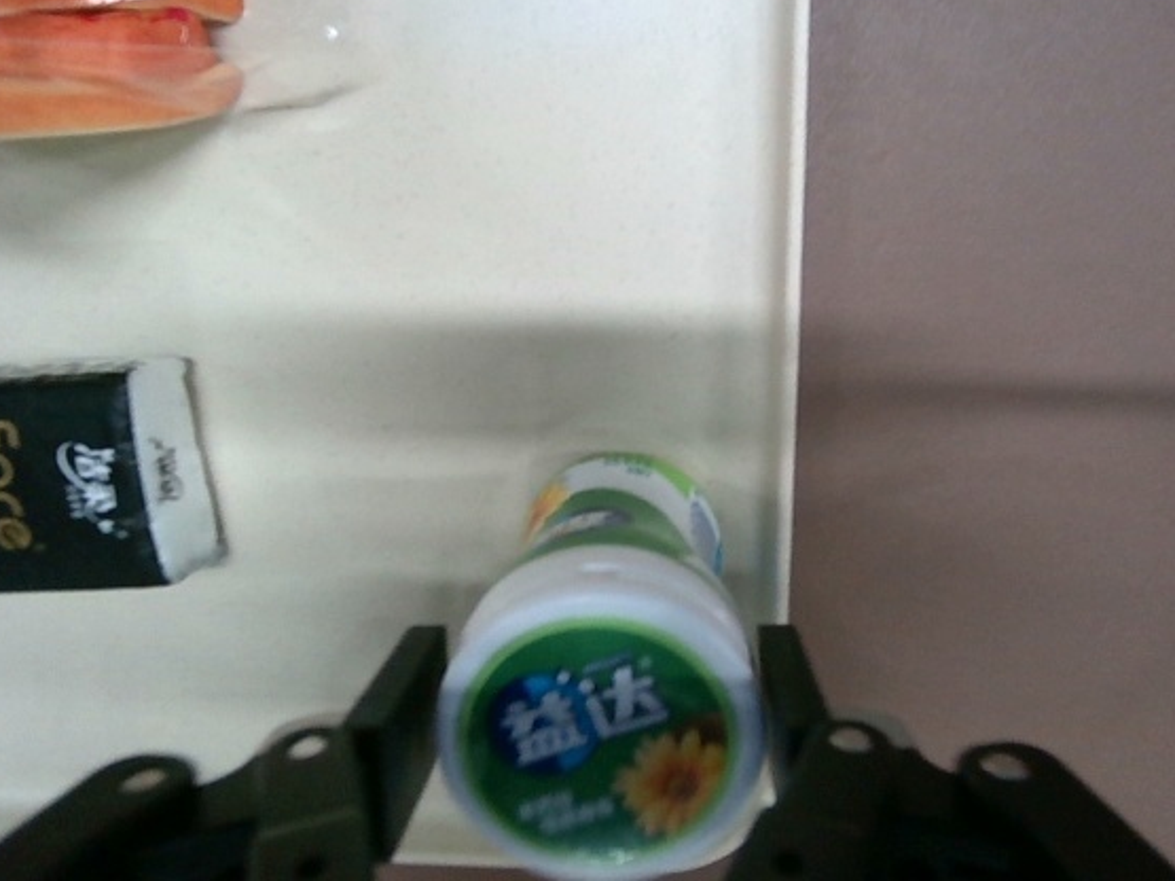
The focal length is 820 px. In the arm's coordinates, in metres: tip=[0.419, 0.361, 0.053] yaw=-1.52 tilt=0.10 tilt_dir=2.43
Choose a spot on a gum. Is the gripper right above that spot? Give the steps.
Gum: pixel (602, 714)
Spot straight below the gripper: (608, 654)
Offset right in the picture ≈ 0.003 m
Offset up in the picture ≈ 0.005 m (measured parallel to the ground, though from here the point appears below the landing spot)
Picture right, in the arm's axes = (cos(yaw), sin(yaw)) = (cos(-1.52), sin(-1.52)) = (0.051, -0.999)
Picture up, in the arm's axes = (-sin(yaw), cos(yaw)) = (0.999, 0.051)
Move = offset right × picture right + offset up × picture up = 0.003 × (0.051, -0.999) + 0.005 × (0.999, 0.051) = (0.005, -0.003) m
New position = tip + move = (0.419, 0.361) + (0.005, -0.003) = (0.424, 0.358) m
Distance to move = √(0.005² + (-0.003)²) = 0.006 m
Lined up (within 0.02 m)? 0.006 < 0.02, so yes
